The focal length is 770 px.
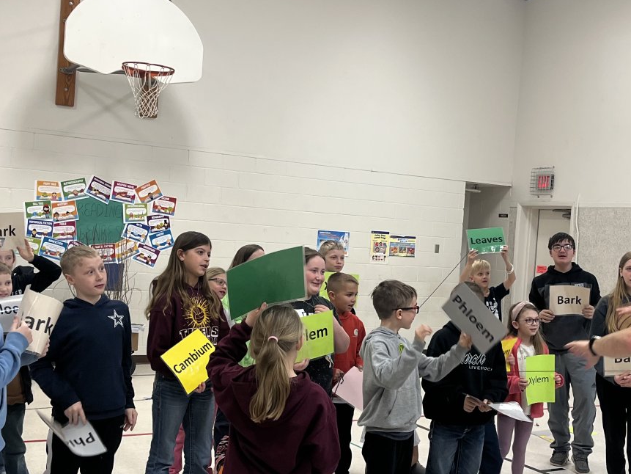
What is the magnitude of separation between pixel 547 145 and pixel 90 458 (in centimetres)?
853

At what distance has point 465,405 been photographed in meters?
3.51

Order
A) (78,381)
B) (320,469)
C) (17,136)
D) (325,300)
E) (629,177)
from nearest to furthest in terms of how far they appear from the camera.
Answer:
(320,469)
(78,381)
(325,300)
(17,136)
(629,177)

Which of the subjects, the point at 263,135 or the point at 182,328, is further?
the point at 263,135

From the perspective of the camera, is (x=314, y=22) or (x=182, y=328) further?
(x=314, y=22)

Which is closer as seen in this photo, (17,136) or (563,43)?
(17,136)

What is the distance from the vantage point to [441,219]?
10.4m

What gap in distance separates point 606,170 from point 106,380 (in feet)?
25.7

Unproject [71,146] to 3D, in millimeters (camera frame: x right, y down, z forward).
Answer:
(-2471, -917, 8026)

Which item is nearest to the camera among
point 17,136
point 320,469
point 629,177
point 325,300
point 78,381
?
point 320,469

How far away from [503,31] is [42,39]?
616 cm

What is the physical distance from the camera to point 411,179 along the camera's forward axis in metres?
10.1

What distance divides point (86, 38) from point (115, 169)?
1394 mm

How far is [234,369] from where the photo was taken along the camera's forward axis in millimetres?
2536

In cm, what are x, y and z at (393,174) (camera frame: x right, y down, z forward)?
(101, -80, 993)

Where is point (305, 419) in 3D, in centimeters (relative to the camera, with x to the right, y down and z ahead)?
(-3, 58, 244)

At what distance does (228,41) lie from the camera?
8763mm

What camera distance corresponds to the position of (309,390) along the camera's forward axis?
2.48 m

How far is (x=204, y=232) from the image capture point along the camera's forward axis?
29.1 ft

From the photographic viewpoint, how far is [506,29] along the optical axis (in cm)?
1081

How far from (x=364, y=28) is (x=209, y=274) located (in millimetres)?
6395

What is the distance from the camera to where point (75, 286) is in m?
3.34

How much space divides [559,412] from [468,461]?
7.01 ft
